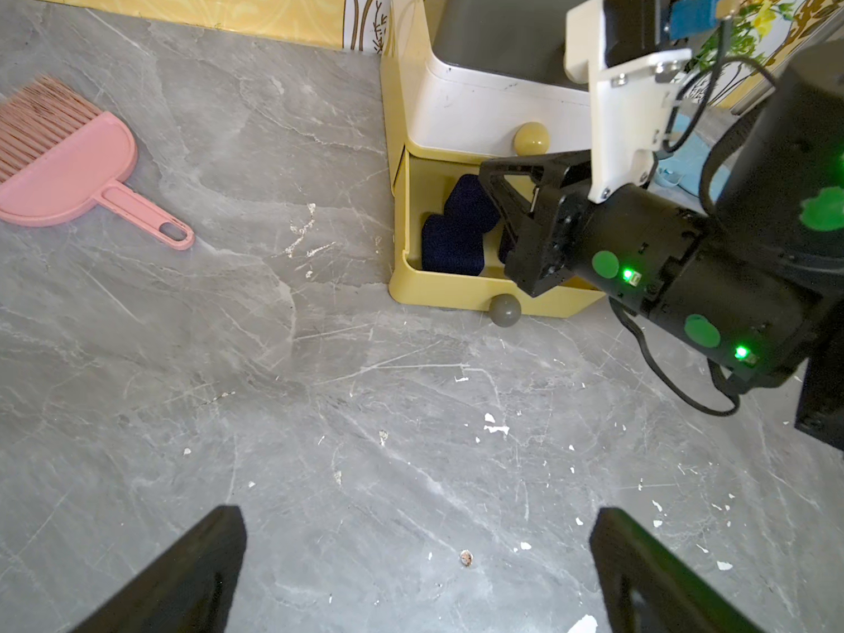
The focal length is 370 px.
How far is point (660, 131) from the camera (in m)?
0.20
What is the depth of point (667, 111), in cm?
19.4
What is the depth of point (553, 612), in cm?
28.6
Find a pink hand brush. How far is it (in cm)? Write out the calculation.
Location: (42, 160)
Endpoints: (35, 226), (102, 112)
Size in the image = sqrt((102 - 35)**2 + (226 - 112)**2) = 132 px
Actual size ~ 11.5 cm
Depth = focal length * actual size / size in the image = 370 * 11.5 / 132 = 32.2 cm
